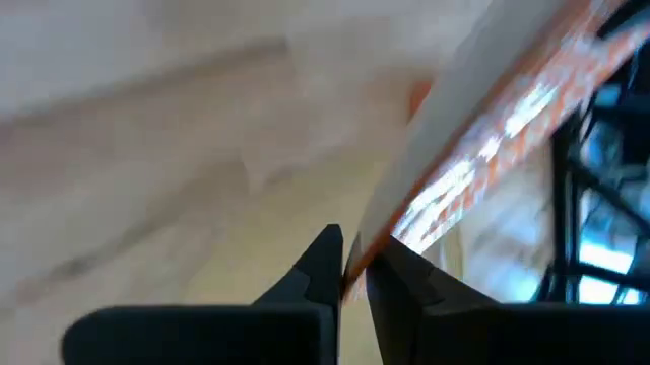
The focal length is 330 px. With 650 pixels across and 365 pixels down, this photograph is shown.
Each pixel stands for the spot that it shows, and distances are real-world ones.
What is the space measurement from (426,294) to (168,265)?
19.1 cm

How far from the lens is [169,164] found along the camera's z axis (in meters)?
0.202

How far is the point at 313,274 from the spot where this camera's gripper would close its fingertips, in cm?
4.1

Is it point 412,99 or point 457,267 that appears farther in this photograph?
point 457,267

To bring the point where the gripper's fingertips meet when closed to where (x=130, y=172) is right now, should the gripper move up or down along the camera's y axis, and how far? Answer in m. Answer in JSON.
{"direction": "up", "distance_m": 0.027}

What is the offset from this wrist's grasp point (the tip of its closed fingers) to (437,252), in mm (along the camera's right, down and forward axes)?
(123, 62, 289)

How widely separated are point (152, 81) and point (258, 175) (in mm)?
89

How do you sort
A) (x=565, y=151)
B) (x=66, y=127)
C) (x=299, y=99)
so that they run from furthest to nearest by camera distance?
(x=565, y=151)
(x=299, y=99)
(x=66, y=127)

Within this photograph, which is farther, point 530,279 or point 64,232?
point 530,279

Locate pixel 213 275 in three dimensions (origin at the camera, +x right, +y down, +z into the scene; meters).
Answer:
(-0.079, 0.062, 0.228)

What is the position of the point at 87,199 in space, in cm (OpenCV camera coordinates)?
(-13.1, 0.7, 17.8)

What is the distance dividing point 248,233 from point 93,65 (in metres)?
0.137

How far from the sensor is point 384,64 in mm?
304

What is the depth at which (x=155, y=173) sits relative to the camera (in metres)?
0.197

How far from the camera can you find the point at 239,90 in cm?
22.3

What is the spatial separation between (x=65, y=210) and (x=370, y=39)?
25.5cm

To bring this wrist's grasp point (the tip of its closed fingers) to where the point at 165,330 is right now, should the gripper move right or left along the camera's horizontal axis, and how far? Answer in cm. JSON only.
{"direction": "left", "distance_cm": 2.7}

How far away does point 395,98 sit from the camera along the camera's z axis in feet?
1.046

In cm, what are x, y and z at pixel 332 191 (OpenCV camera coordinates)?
(0.4, 0.4, 28.5)

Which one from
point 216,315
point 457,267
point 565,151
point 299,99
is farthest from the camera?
point 565,151

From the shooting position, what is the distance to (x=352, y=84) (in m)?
0.284

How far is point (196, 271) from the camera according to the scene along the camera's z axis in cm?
22.0

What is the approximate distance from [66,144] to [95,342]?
179mm

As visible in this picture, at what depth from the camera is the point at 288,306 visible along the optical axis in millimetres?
37

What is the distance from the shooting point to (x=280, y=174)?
25.2cm

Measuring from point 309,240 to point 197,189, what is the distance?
0.339 ft
